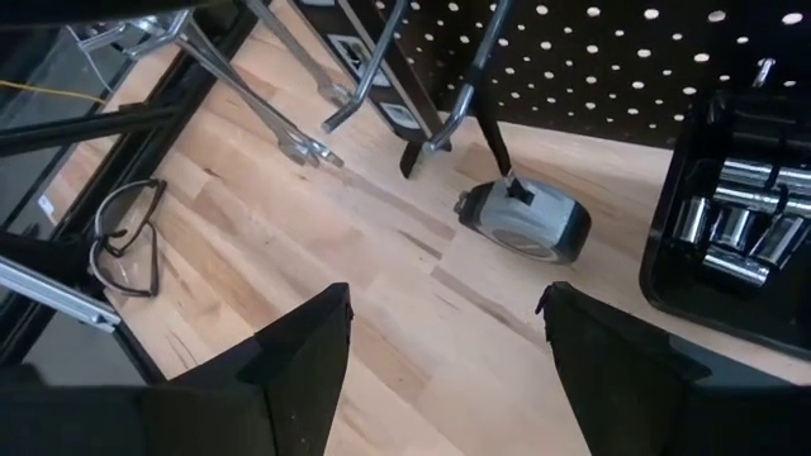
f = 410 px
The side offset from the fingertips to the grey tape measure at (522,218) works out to 4.6cm to the right.
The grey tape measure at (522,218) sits 21.5cm from the camera.
